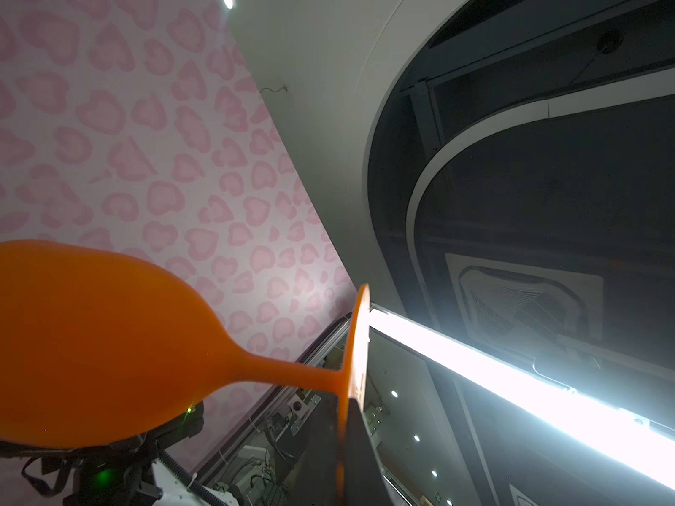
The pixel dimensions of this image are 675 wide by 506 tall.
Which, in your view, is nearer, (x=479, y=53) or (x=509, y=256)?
(x=479, y=53)

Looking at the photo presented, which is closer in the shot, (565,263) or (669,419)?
(669,419)

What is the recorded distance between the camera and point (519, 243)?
1872 mm

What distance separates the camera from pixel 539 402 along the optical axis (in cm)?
50.6

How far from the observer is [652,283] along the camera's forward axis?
1.416 metres

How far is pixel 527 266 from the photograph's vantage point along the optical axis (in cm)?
182.1

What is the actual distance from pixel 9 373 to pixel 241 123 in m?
0.678

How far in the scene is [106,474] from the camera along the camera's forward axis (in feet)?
0.973

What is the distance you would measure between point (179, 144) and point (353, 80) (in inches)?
62.24

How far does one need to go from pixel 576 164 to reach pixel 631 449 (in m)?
1.727

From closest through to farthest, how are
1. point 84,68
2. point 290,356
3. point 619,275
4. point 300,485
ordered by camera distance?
point 300,485 → point 84,68 → point 290,356 → point 619,275

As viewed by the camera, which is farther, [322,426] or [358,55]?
[358,55]

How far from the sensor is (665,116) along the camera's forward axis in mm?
1319

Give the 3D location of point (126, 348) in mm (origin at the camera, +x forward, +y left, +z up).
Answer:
(106, 79, -33)

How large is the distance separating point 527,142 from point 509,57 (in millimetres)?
500

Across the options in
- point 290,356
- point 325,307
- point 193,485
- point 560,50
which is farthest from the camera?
point 560,50

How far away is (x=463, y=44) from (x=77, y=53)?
6.256 feet

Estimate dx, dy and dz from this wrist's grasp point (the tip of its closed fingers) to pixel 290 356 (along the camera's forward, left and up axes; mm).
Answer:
(748, 138, -238)

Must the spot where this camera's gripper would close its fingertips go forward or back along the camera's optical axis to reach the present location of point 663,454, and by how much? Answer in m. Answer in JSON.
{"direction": "forward", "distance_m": 0.308}

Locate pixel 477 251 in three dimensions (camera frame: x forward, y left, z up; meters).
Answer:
(2.047, -1.013, 0.006)

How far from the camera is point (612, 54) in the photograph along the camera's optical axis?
148.6 centimetres

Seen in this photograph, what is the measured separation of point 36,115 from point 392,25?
1579mm

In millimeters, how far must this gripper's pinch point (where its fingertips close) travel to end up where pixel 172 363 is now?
66

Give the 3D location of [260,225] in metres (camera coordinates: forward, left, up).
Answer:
(0.743, 0.201, 0.066)

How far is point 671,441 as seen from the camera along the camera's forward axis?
1.335ft

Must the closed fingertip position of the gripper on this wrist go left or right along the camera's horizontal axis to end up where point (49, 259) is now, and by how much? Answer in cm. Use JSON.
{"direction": "left", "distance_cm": 11.0}

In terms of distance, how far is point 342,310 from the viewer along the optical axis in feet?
3.071
